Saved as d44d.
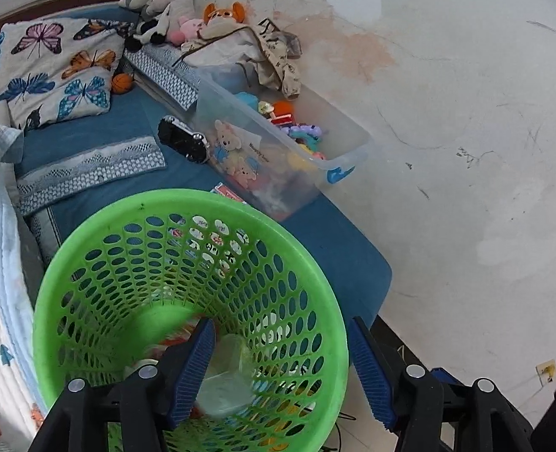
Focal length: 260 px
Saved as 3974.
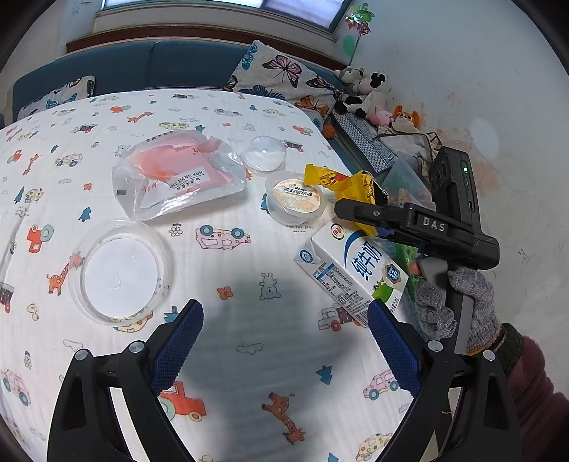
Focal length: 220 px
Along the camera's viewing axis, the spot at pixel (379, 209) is 0.168 metres out.
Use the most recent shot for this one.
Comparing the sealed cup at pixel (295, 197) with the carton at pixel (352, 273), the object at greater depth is the sealed cup.
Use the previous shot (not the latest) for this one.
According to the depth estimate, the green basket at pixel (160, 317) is 0.369 metres from the camera.
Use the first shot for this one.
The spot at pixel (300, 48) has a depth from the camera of 0.636 metres.
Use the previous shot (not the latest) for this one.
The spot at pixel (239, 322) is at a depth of 0.353 metres.
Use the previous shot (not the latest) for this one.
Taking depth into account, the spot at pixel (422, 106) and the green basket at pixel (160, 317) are 0.741 metres apart.
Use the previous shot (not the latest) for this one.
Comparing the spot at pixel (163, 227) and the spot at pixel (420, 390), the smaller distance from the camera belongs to the spot at pixel (420, 390).
